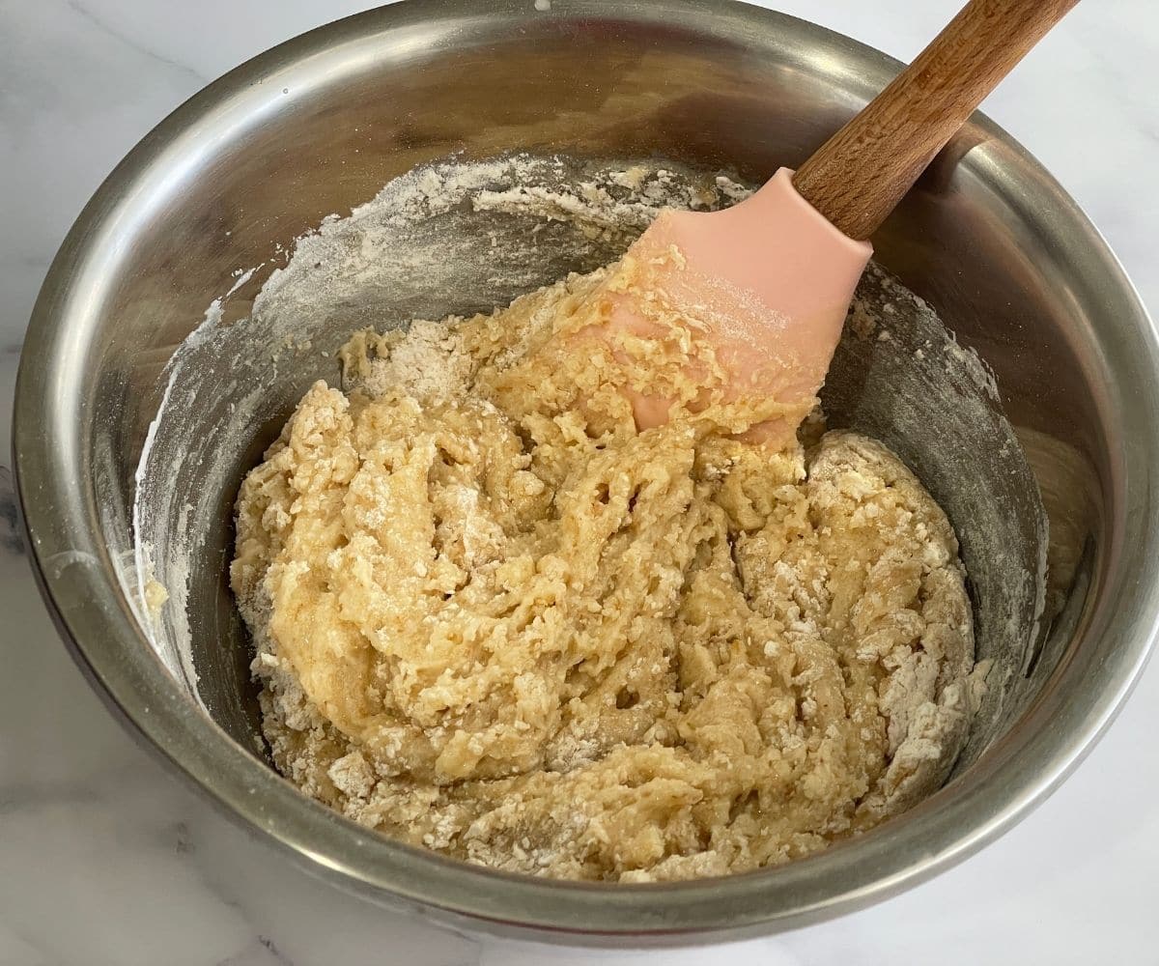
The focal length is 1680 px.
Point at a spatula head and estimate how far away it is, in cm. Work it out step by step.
Position in the image: (736, 310)
Endpoints: (634, 414), (824, 219)
Size in the image = √((824 − 634)² + (414 − 219)²) = 272 px
Actual size ≈ 6.1 cm
Distance = focal length × actual size ÷ size in the image = 1680 × 6.1 ÷ 272 = 37.7 cm
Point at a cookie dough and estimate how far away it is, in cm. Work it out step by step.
Position in the image: (591, 607)
Endpoints: (238, 514), (974, 705)
Size in the image = √((974 − 238)² + (705 − 514)²) = 760 px
Actual size ≈ 16.4 cm
Distance = focal length × actual size ÷ size in the image = 1680 × 16.4 ÷ 760 = 36.3 cm
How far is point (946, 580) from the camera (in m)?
0.373
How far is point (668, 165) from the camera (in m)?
0.395
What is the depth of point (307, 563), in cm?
36.0
